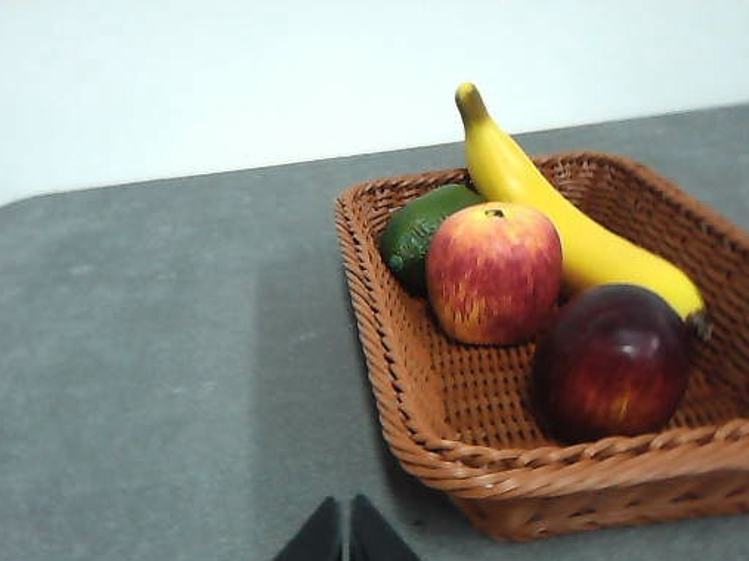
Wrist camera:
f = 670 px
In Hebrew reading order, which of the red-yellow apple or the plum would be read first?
the plum

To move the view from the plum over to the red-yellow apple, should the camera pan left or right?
left

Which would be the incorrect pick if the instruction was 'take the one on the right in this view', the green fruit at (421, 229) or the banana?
the green fruit

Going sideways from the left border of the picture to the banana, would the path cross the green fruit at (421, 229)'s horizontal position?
yes

